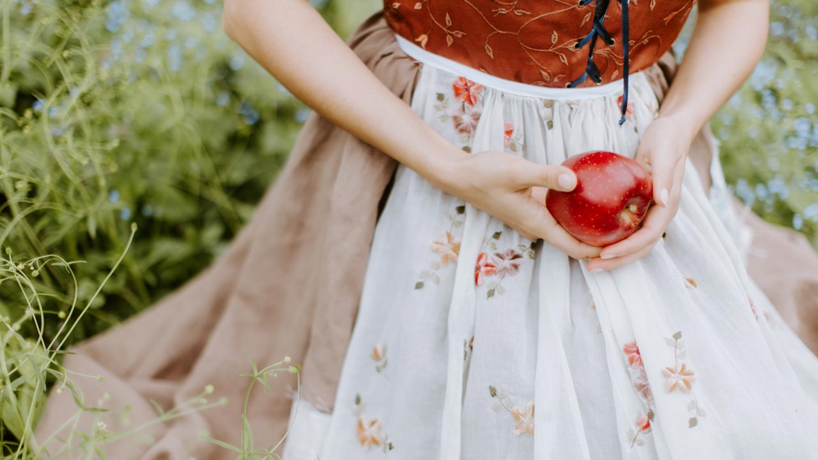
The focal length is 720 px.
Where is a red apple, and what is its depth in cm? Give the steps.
Pixel: (602, 198)
Edges: (560, 223), (647, 172)
Span in the image = sqrt((647 - 560)**2 + (223 - 172)**2) = 101 px
Actual span ~ 7.2 cm
Distance from the camera = focal length * actual span / span in the image = 720 * 7.2 / 101 = 51.3 cm
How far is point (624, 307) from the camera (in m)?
0.516
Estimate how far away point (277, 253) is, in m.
0.709
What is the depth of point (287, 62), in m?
0.553
